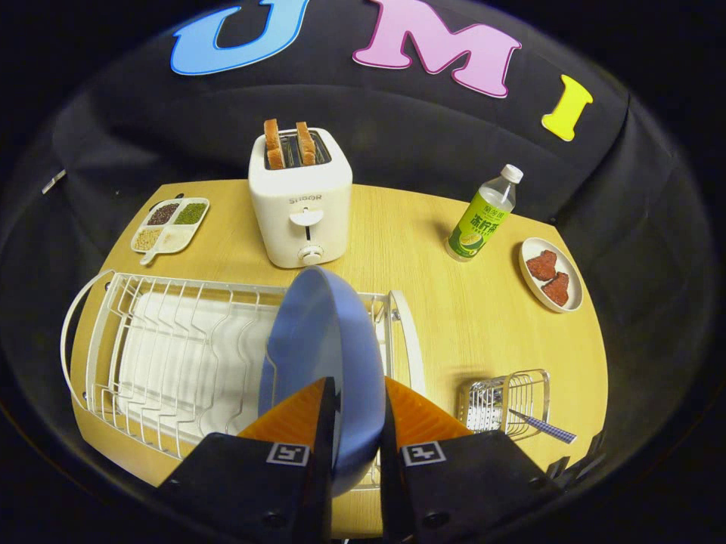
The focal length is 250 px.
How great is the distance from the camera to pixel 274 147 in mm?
254

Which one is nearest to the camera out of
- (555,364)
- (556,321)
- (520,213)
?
(555,364)

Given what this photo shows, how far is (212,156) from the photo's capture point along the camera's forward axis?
0.441 metres

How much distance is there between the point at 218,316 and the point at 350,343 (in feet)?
0.850

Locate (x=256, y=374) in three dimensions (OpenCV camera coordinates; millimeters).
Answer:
(-126, 138, 251)

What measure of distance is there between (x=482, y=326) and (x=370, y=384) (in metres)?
0.310

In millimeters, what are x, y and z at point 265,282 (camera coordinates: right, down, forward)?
(-139, 16, 334)

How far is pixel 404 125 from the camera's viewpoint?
42.9 centimetres

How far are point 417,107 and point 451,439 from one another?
22.22 inches

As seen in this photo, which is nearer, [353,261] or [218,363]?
[218,363]

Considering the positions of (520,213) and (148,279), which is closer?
(148,279)

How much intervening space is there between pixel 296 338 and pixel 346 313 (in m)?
0.128

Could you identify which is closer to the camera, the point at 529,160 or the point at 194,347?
the point at 194,347

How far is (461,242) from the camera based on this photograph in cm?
38.5

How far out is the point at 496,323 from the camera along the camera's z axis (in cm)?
34.8

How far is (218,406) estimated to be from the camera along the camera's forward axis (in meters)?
0.217

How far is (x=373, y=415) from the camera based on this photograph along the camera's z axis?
0.084 meters

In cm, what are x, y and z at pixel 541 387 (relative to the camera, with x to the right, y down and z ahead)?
(29.1, 21.1, 28.0)

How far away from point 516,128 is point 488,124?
0.285 feet

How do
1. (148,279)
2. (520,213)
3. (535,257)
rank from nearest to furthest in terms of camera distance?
1. (148,279)
2. (535,257)
3. (520,213)

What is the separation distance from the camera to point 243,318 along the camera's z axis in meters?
0.290

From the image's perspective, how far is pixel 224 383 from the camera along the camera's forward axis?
9.28 inches

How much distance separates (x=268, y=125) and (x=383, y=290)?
0.308 m
